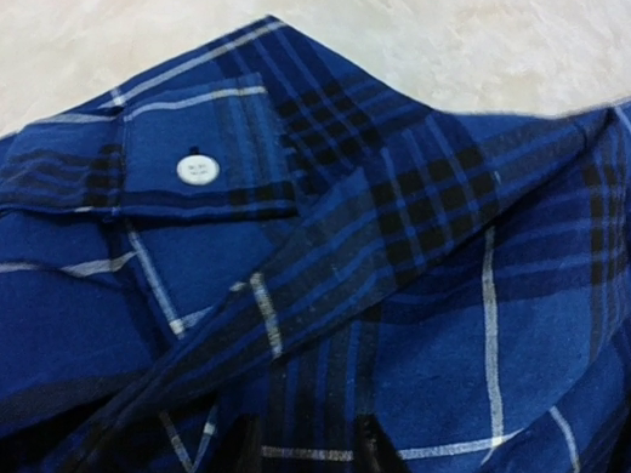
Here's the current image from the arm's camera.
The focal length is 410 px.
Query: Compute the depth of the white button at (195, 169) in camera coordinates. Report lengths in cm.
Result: 12.6cm
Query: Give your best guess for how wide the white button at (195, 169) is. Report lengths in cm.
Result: 1.3cm
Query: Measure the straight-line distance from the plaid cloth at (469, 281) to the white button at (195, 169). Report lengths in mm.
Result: 90mm
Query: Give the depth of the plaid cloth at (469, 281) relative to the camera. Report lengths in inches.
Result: 4.5in
